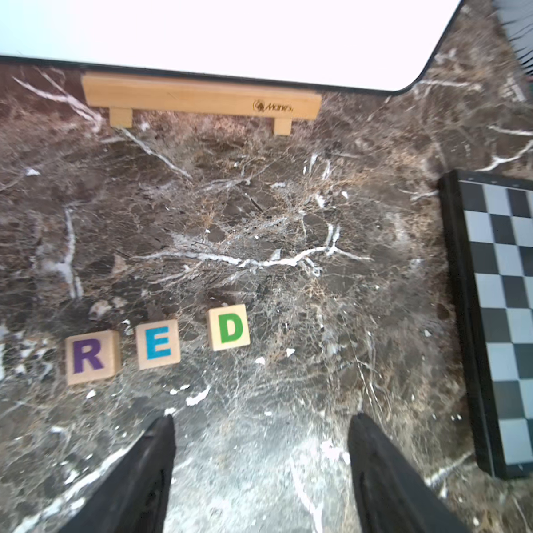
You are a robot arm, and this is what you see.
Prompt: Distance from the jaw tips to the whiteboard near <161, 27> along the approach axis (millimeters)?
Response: 201

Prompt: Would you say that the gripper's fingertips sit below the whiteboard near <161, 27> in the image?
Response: yes

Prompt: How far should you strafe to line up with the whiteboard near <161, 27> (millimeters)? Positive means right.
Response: -69

